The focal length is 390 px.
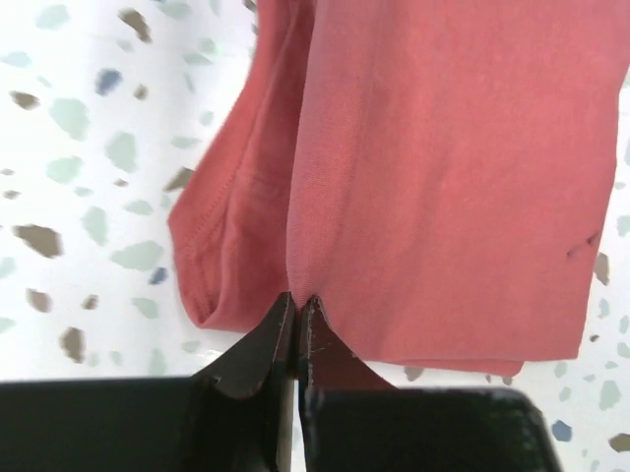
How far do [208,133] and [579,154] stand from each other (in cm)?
22.1

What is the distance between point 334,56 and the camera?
170mm

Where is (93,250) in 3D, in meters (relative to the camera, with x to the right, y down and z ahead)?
(-0.122, 0.006, 0.204)

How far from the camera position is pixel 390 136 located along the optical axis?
0.684 ft

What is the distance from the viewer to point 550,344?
23.6 cm

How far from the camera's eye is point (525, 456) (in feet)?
0.098

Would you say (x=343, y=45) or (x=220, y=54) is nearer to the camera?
(x=343, y=45)

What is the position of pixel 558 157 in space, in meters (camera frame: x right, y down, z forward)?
(0.143, -0.049, 0.229)

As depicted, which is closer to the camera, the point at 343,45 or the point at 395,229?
the point at 343,45

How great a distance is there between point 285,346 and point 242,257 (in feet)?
0.369

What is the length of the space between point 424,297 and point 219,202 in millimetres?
127

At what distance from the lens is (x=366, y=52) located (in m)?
0.180

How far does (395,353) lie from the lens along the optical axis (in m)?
0.217

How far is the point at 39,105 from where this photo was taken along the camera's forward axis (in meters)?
0.200

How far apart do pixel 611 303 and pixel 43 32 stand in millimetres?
370

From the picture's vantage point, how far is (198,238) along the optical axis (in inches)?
8.13

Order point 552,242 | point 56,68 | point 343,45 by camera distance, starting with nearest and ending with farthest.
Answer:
point 343,45, point 56,68, point 552,242

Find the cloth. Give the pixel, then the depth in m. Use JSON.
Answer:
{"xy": [443, 177], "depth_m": 0.218}
